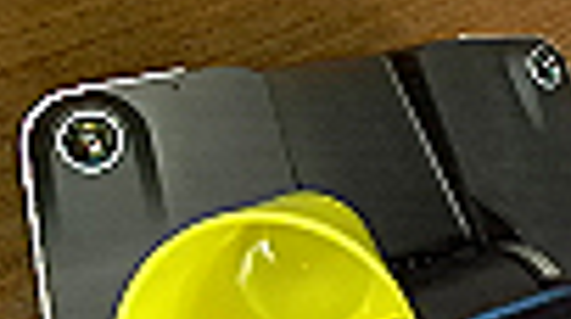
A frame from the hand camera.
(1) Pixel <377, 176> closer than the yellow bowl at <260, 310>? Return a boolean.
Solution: False
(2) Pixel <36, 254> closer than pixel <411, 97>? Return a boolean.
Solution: True
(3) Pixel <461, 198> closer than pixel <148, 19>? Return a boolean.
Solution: True
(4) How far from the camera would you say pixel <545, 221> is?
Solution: Approx. 57.0 centimetres.
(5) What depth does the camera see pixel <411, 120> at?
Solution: Approx. 59.8 centimetres.
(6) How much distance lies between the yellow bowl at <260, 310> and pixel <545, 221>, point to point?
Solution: Approx. 49.0 centimetres.
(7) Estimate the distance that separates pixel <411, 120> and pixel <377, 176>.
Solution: Approx. 8.9 centimetres.
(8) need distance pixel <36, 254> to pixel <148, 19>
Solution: Approx. 49.4 centimetres.
